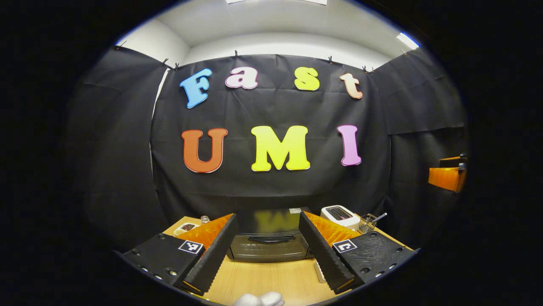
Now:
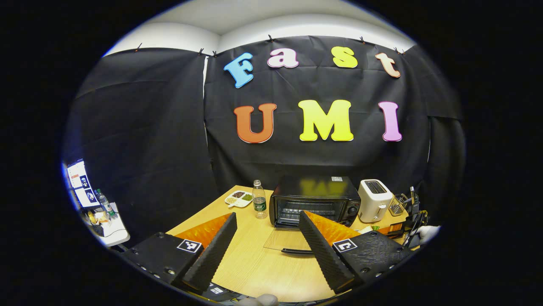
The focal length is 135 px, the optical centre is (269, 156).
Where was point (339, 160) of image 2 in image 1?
[295, 189]
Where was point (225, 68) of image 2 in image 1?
[181, 84]
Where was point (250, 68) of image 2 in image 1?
[206, 86]
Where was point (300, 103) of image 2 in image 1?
[253, 130]
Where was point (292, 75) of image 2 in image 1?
[249, 98]
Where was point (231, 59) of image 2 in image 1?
[190, 74]
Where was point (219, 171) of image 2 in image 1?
[166, 200]
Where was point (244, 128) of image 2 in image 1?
[191, 156]
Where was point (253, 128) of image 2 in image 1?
[200, 155]
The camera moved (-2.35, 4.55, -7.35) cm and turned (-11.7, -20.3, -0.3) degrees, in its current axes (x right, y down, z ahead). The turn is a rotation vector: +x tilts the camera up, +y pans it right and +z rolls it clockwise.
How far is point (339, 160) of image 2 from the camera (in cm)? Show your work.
Same point in image 1: (295, 189)
Lens distortion: too large to triangulate
Depth: about 75.9 cm
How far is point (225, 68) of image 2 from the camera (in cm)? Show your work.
Same point in image 1: (181, 84)
Lens distortion: too large to triangulate
Depth: about 82.9 cm
